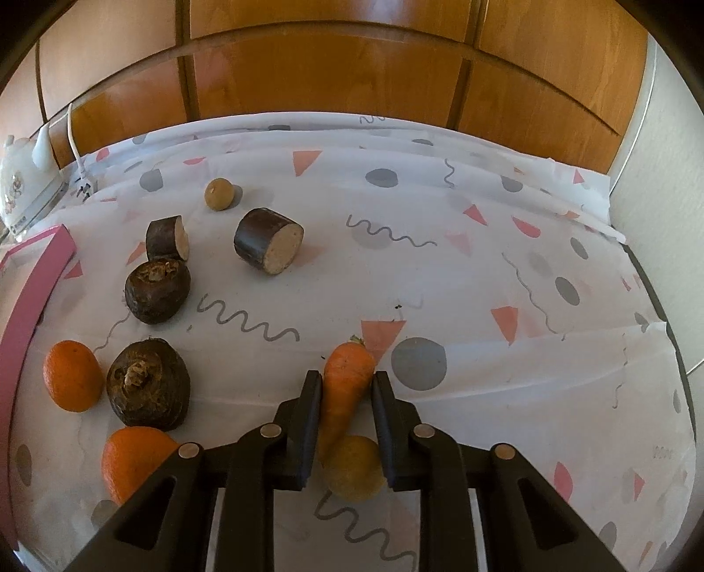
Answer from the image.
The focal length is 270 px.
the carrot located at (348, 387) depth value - 4.3 inches.
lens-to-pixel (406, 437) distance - 3.0 inches.
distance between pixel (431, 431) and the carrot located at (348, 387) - 1.7 inches.
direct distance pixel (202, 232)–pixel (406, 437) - 7.5 inches.
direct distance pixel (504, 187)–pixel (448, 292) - 6.2 inches.
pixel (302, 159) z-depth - 8.2 inches.
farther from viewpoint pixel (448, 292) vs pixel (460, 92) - Pixel (460, 92).
